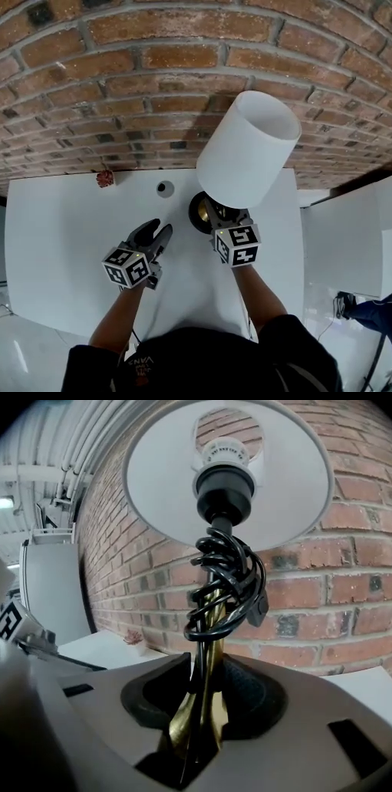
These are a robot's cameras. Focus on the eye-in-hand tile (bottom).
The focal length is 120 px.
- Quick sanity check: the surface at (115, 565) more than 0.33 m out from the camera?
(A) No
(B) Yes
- B
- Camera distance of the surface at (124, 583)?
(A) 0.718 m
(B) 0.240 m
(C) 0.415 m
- C
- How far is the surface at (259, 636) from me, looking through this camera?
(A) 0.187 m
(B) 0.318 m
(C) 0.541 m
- A
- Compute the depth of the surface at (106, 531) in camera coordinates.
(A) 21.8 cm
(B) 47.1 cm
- B
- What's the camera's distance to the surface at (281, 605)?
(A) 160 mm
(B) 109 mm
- A
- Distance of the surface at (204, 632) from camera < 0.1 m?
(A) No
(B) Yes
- B
